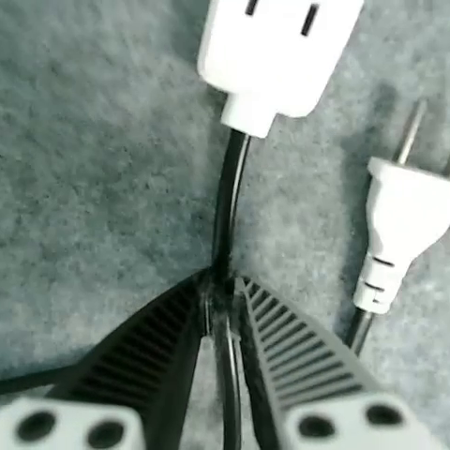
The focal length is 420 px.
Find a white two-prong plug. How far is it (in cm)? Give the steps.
Pixel: (412, 203)
Edge pixels: (372, 176), (443, 233)
Apparent span = √((443 − 372)² + (233 − 176)²) = 91 px
Real span ≈ 2.4 cm
Depth = focal length × real span ÷ apparent span = 420 × 2.4 ÷ 91 = 11.1 cm
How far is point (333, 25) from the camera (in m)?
0.101
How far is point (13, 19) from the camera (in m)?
0.118
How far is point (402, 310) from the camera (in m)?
0.131
